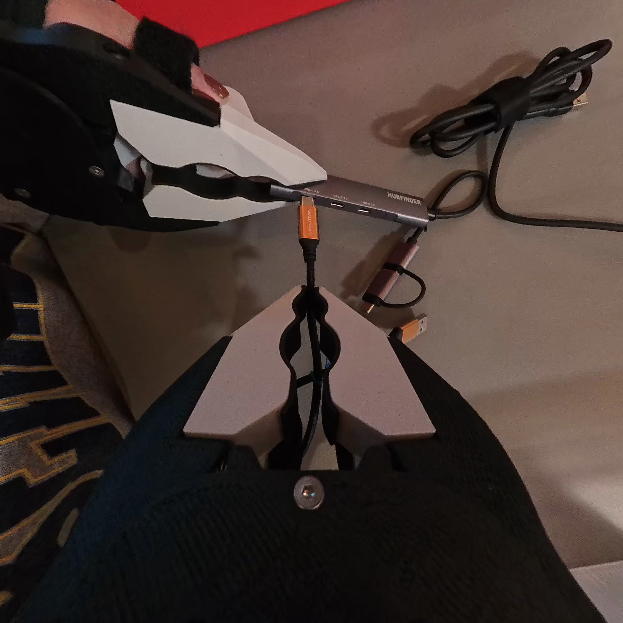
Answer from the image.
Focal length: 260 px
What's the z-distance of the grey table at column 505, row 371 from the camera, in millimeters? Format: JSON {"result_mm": 181}
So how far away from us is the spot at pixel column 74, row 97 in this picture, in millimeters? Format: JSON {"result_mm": 98}
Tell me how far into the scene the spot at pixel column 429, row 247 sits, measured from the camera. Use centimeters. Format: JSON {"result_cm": 19.0}
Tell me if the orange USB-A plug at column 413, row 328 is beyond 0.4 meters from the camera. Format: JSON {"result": false}
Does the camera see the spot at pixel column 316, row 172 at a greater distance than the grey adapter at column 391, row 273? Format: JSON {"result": false}
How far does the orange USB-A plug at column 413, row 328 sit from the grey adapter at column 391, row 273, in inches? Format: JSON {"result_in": 1.6}
